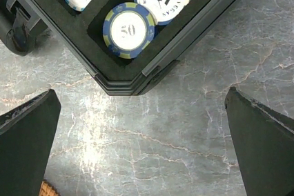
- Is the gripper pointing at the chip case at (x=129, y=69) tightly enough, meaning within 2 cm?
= no
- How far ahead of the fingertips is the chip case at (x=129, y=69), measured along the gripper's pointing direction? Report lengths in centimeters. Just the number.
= 4.0
